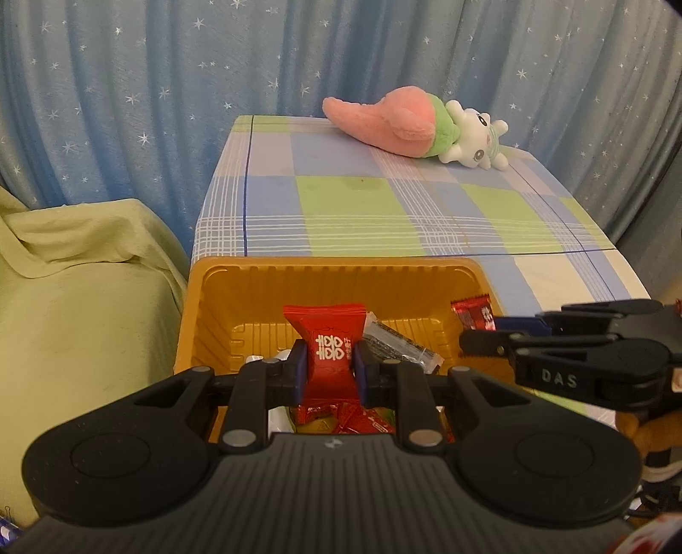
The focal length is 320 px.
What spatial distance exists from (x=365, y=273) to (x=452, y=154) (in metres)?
0.403

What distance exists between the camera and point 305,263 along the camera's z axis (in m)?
0.270

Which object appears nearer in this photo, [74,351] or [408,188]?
[408,188]

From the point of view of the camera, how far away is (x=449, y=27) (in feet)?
1.697

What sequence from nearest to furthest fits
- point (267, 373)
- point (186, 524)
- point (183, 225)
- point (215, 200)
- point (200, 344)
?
point (186, 524) < point (267, 373) < point (200, 344) < point (215, 200) < point (183, 225)

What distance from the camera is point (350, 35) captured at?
0.579m

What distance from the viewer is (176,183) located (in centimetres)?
77.5

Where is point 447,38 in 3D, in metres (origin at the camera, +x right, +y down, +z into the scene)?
(0.260, -0.519, 0.538)

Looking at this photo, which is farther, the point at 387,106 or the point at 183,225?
the point at 183,225

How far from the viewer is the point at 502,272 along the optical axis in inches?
15.60

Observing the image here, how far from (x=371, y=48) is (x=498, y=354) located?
0.754 meters

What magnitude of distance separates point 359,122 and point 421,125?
0.385 ft

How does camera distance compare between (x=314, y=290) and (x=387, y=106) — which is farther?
(x=387, y=106)

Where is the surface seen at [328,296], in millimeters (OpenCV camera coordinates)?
(-3, 24, 289)

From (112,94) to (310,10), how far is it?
1.628ft

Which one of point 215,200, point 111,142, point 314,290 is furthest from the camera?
point 111,142

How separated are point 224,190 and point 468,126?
455 mm

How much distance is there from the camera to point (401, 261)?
288 millimetres

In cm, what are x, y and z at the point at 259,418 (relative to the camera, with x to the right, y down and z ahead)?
(-1.7, 3.5, 6.8)

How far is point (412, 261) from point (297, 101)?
0.567 m

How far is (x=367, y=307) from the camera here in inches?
11.99

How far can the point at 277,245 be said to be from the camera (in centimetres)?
36.9

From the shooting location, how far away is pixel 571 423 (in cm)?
5.3
